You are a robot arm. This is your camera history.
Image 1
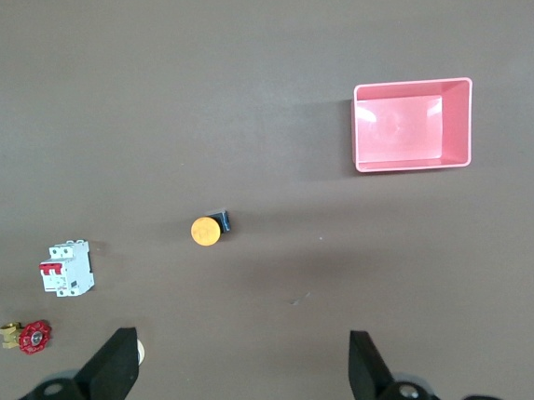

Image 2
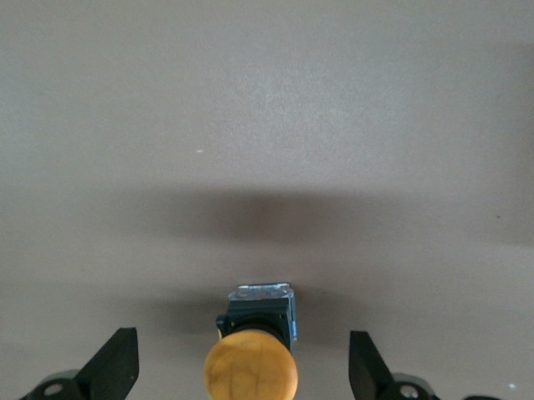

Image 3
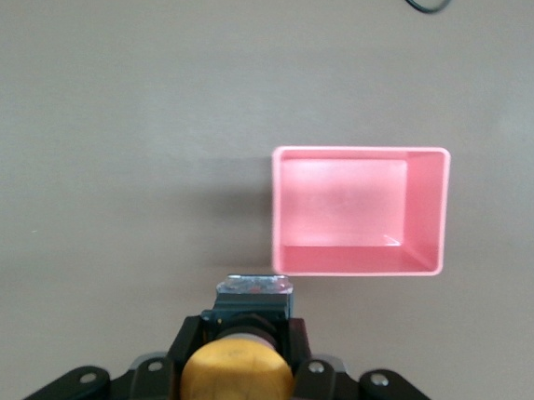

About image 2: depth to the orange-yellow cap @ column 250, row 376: 14.0 cm
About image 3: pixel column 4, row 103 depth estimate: 35.7 cm
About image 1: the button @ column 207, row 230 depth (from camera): 47.7 cm
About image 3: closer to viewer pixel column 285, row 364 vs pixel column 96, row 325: Pixel column 285, row 364
